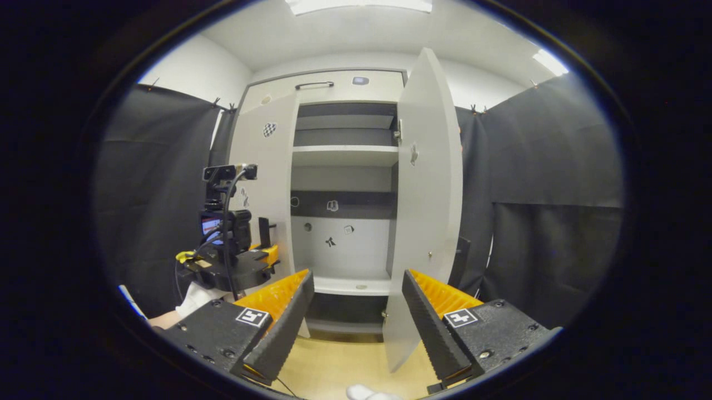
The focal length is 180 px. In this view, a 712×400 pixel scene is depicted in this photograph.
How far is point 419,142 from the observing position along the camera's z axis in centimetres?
25.9

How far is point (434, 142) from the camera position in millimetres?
201

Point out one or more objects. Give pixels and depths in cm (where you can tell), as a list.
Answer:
- bar handle [314, 85]: 40.6 cm
- bottom board [350, 286]: 50.9 cm
- pale shelf [345, 155]: 48.2 cm
- wooden floor [334, 366]

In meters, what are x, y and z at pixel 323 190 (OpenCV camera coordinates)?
(-0.146, -0.069, 0.760)

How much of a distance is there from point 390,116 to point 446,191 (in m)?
0.459

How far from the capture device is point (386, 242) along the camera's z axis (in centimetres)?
77.5

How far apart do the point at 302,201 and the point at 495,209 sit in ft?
3.778

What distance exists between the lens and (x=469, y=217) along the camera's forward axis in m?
0.958

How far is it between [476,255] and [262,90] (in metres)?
1.499

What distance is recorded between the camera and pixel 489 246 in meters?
0.945

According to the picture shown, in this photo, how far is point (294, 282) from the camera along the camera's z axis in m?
0.125

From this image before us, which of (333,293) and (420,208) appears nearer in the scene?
(420,208)

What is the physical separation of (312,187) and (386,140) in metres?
0.388

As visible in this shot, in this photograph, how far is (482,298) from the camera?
0.890m

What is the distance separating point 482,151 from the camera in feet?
3.043

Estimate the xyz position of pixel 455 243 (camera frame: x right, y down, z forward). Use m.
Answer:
(0.108, 0.049, 0.169)
